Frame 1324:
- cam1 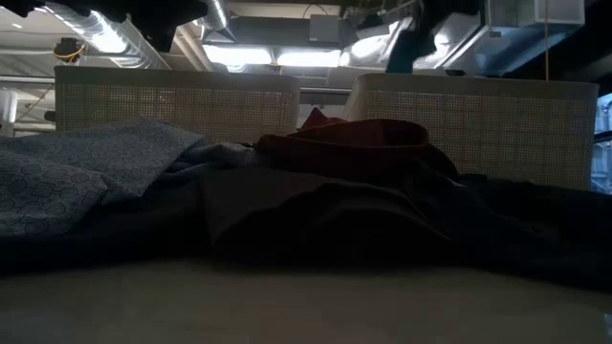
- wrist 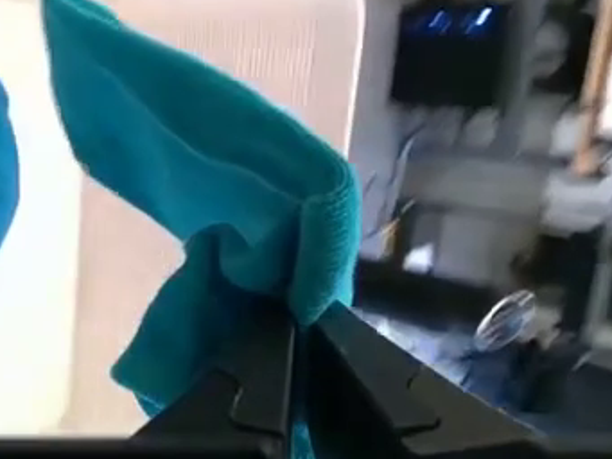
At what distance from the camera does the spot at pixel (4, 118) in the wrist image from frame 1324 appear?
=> approx. 34 cm
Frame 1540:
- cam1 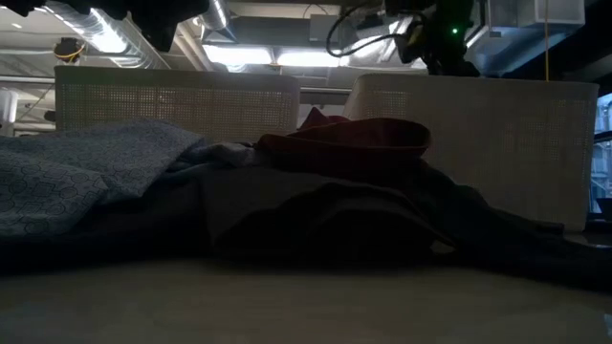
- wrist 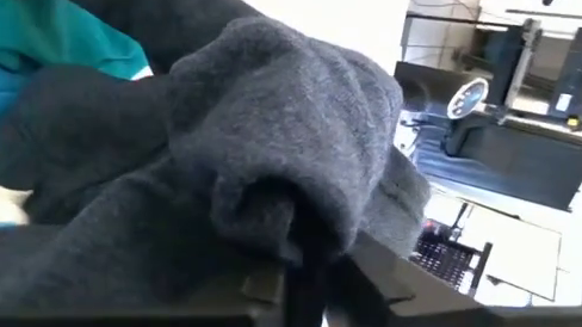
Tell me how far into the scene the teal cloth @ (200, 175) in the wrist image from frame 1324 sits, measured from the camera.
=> approx. 11 cm
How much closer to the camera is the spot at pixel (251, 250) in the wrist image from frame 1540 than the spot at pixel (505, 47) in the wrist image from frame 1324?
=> 237 cm
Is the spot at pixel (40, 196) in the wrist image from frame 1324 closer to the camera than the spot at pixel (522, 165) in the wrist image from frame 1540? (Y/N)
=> Y
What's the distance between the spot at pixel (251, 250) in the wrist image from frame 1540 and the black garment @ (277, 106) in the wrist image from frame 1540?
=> approx. 3 cm
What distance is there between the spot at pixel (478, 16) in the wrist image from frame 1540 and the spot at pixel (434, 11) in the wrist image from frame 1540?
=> approx. 31 cm
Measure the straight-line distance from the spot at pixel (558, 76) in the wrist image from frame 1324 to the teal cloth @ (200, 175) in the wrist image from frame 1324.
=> approx. 272 cm
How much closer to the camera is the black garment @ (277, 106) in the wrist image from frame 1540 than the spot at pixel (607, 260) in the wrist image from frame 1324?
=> 272 cm
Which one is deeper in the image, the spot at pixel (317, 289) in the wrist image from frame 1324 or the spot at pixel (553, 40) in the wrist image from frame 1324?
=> the spot at pixel (553, 40) in the wrist image from frame 1324
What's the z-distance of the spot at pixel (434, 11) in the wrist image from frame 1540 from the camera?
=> approx. 284 cm
